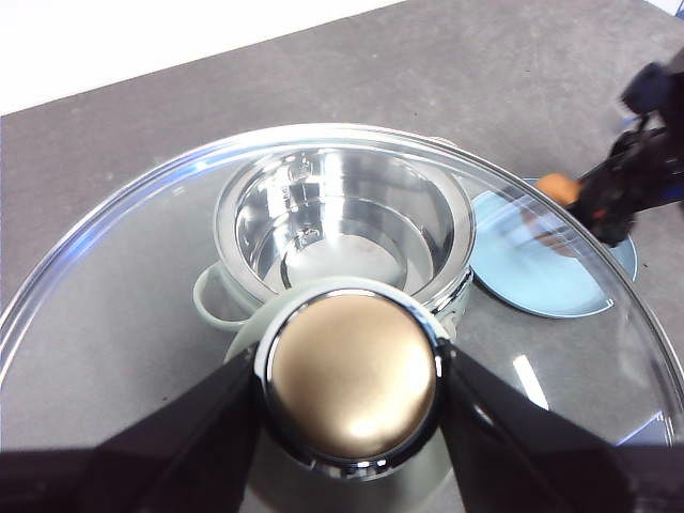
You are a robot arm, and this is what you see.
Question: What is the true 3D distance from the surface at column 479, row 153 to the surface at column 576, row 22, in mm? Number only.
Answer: 426

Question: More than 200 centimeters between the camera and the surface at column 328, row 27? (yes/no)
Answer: No.

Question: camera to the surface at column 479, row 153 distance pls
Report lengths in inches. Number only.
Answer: 27.3

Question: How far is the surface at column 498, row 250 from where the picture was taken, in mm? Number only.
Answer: 582

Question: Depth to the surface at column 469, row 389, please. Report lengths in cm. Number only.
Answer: 8.3

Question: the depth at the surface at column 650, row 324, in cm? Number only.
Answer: 15.4

